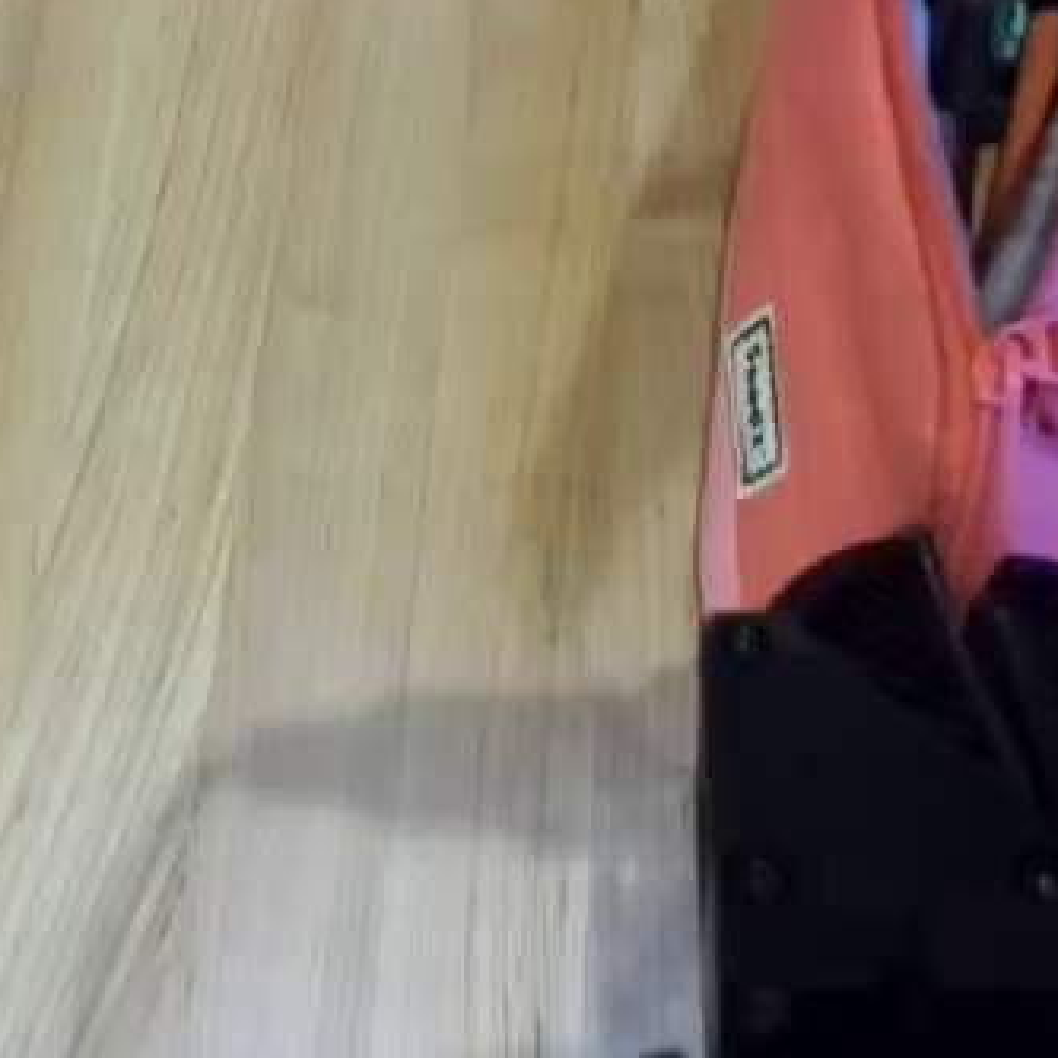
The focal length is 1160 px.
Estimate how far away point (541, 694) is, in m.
0.27
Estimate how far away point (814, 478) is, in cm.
20.3
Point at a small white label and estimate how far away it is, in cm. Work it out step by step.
Pixel: (748, 344)
Edges: (747, 317), (761, 488)
Size in the image = √((761 - 747)² + (488 - 317)²) = 172 px
Real size ≈ 3.3 cm
Distance = focal length · real size / size in the image = 1160 · 3.3 / 172 = 22.3 cm
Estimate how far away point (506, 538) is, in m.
0.28
